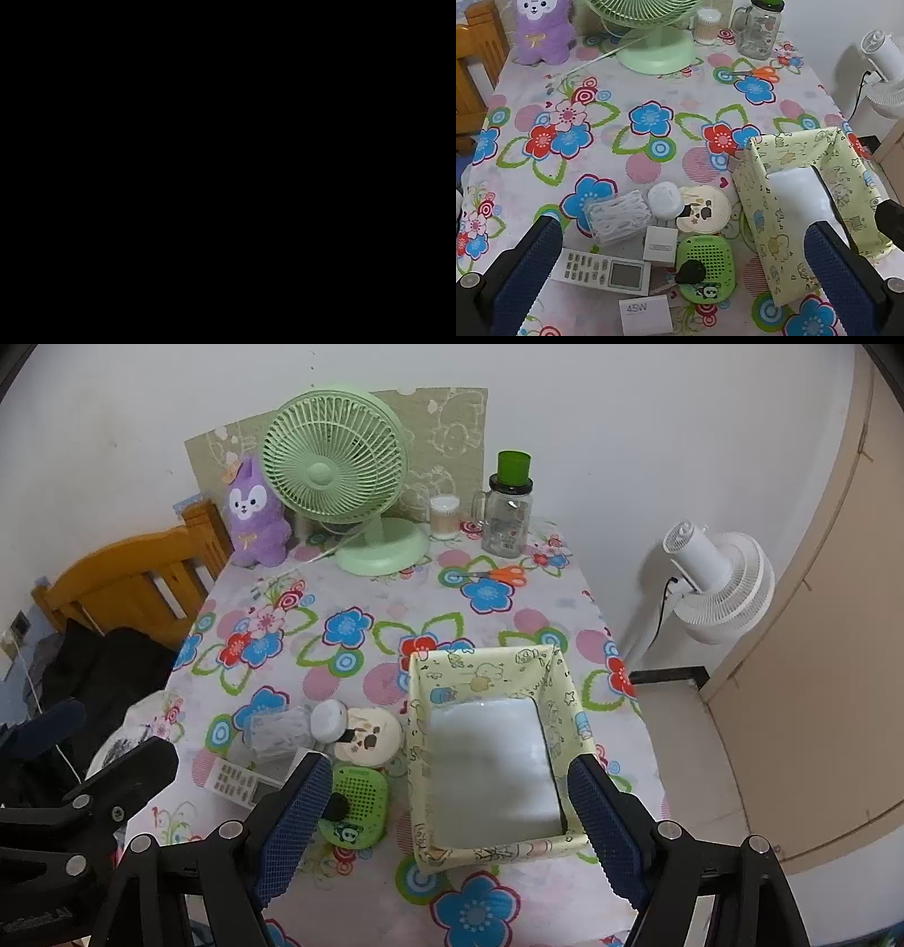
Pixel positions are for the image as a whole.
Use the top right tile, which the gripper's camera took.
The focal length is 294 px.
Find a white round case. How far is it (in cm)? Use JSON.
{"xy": [663, 199], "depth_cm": 38.2}
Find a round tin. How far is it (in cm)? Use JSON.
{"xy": [703, 210], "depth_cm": 39.0}
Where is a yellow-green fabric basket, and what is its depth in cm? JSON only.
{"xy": [846, 178], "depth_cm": 36.9}
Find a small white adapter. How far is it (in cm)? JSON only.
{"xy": [661, 244], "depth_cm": 34.1}
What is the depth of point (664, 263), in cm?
33.2
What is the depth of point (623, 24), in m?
0.48
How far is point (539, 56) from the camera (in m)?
0.56
